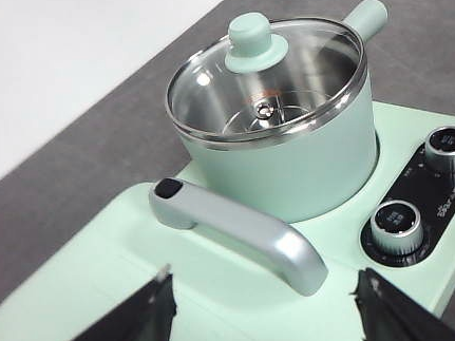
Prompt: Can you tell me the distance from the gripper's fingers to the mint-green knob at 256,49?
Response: 25 centimetres

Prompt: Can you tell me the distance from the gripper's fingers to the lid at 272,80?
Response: 27 centimetres

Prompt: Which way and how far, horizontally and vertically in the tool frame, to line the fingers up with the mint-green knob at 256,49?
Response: 1 centimetre left / 3 centimetres up

